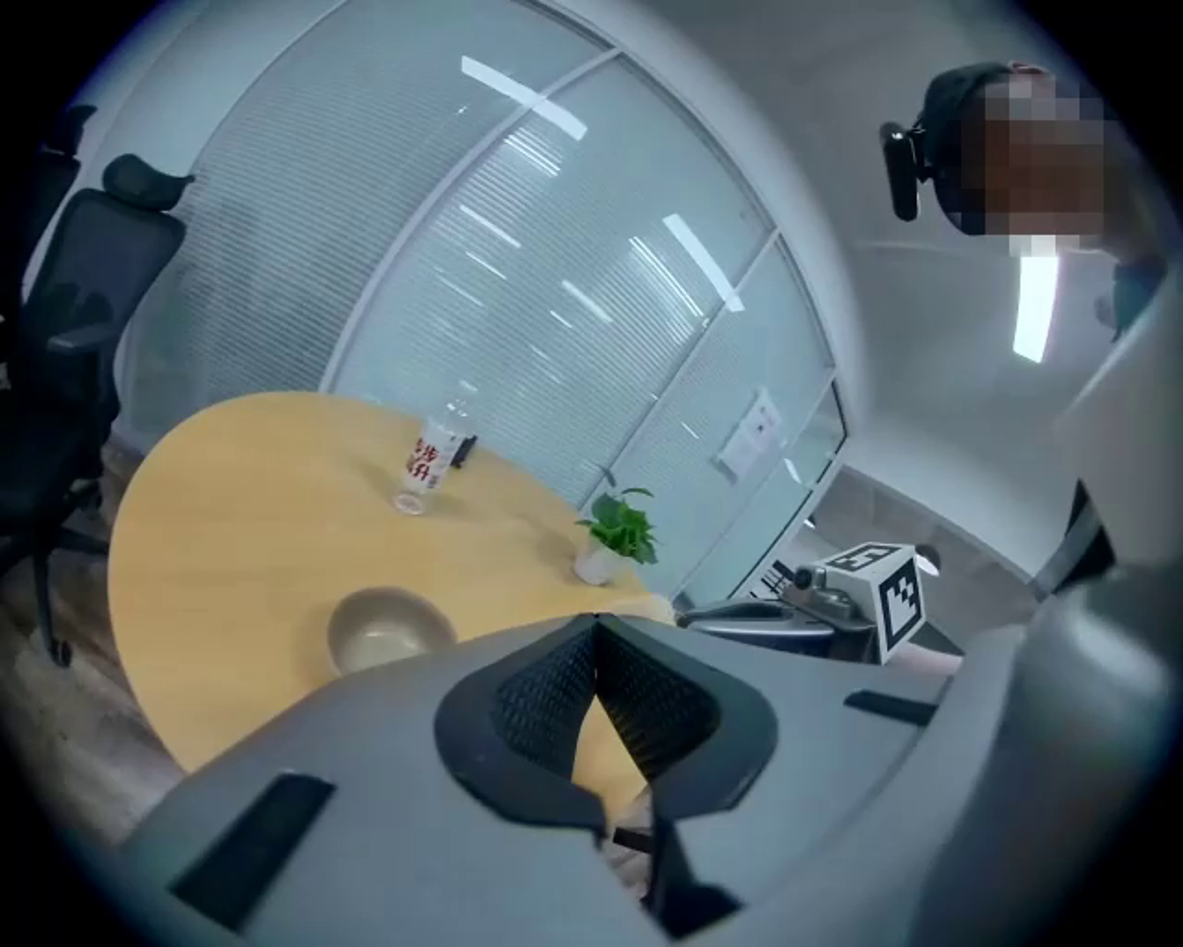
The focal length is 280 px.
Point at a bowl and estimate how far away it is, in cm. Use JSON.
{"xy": [376, 626], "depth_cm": 21.5}
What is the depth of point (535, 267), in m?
0.79
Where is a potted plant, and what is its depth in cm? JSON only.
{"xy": [621, 531], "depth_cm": 53.4}
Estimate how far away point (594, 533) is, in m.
0.54
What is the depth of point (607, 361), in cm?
100.5
